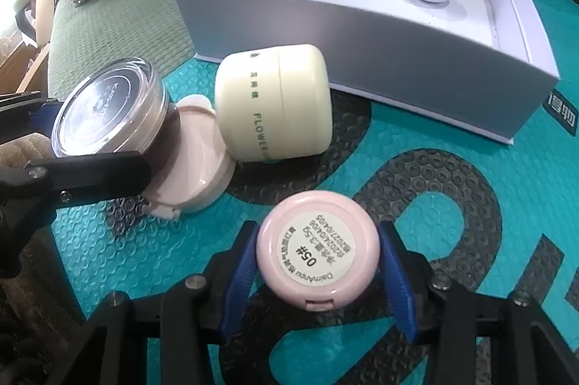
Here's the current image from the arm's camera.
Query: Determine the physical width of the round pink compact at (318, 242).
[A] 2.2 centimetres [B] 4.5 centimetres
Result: B
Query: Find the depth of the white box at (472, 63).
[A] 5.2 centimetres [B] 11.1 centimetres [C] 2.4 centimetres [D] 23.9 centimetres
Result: B
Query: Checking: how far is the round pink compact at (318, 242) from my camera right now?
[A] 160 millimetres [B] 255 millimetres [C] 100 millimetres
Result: C
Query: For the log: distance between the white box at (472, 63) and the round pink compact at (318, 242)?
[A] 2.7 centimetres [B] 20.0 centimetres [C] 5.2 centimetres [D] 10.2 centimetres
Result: D
